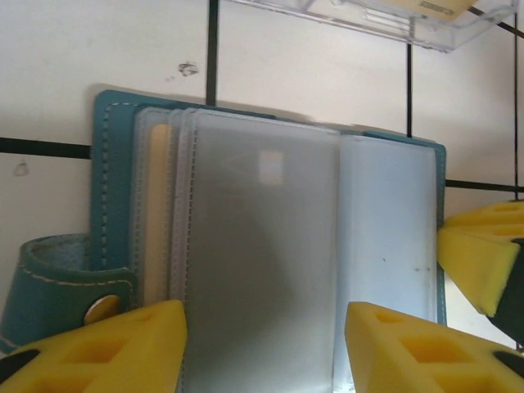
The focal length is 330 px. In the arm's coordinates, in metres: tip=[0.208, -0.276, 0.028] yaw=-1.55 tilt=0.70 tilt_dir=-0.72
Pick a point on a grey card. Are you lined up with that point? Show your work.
Grey card: pixel (262, 246)
Where the gripper would land if lowered vertically: (250, 307)
Error right in the image ≈ 0.004 m
Error up in the image ≈ 0.019 m
Image right, in the arm's axes = (cos(yaw), sin(yaw)) = (cos(-1.55), sin(-1.55)) = (0.021, -1.000)
Image up, in the arm's axes = (-sin(yaw), cos(yaw)) = (1.000, 0.021)
Move = error right · image right + error up · image up = 0.004 · (0.021, -1.000) + 0.019 · (1.000, 0.021) = (0.019, -0.004) m
Target = tip + move = (0.208, -0.276) + (0.019, -0.004) = (0.227, -0.280) m
Length of the move = √(0.019² + (-0.004)²) = 0.019 m
Lined up (within 0.02 m)? 0.019 < 0.02, so yes
